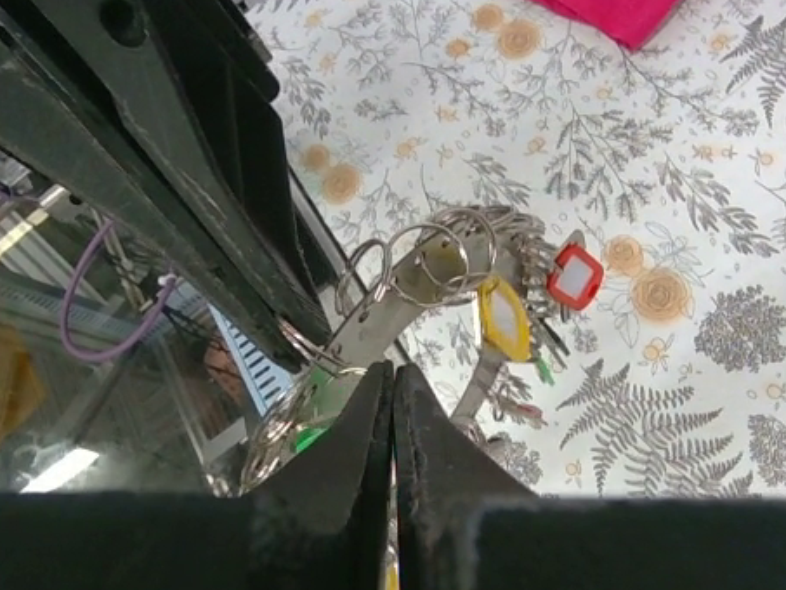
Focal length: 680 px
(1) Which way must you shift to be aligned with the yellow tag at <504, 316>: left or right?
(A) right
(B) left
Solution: A
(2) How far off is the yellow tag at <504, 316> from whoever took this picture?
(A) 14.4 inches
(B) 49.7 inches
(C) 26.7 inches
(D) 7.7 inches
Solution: D
